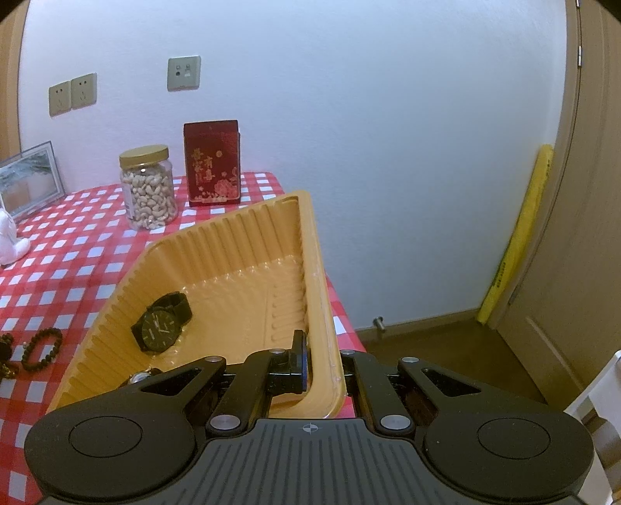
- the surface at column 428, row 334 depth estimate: 136.3 cm
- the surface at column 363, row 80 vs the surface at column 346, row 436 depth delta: 61.5 cm
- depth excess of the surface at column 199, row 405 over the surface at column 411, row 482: 2.8 cm
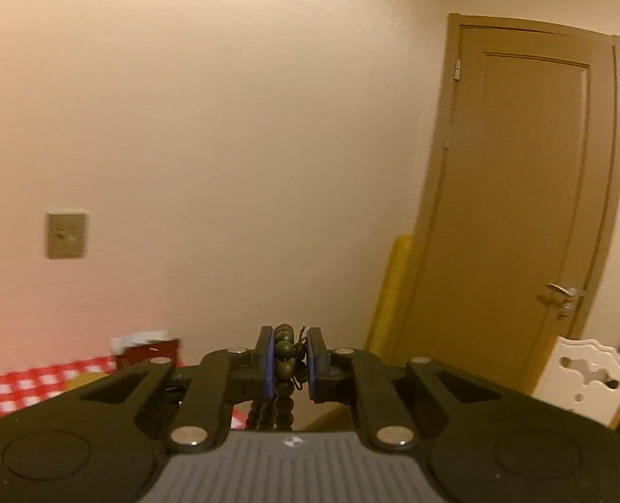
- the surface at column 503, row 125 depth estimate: 129.0 cm
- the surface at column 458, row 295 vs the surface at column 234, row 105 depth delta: 71.6 cm
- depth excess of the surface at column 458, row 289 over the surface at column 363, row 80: 38.7 cm
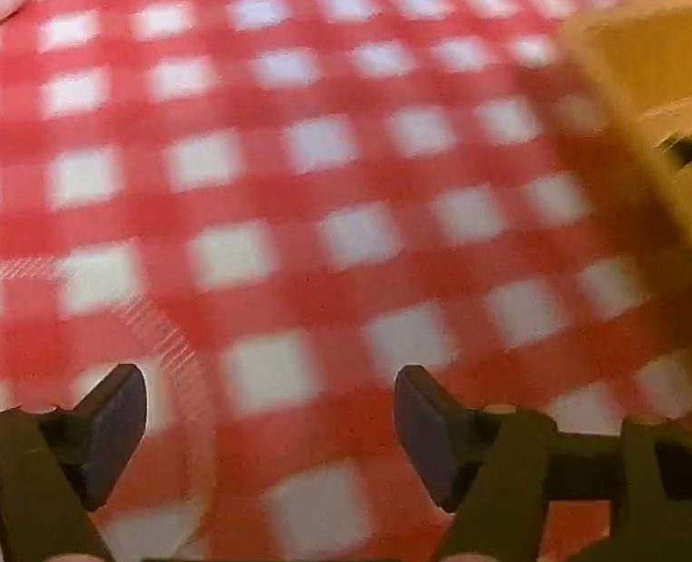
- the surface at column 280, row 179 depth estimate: 29.2 cm
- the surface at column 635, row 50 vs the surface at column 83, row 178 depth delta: 6.6 cm
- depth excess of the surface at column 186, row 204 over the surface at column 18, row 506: 20.3 cm
